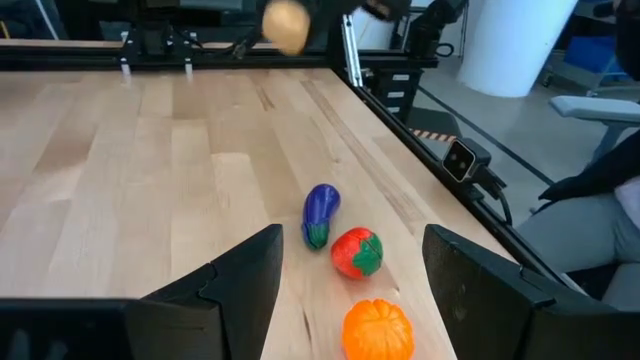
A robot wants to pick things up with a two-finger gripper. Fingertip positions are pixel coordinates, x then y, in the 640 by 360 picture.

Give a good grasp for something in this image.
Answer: [[291, 214], [342, 229]]

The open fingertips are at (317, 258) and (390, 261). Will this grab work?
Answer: Yes

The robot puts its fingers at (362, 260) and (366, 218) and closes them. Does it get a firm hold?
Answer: No

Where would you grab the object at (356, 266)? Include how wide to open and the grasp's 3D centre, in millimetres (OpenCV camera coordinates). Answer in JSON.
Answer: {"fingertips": [[308, 252], [400, 271]], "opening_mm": 84, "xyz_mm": [28, 71, 292]}

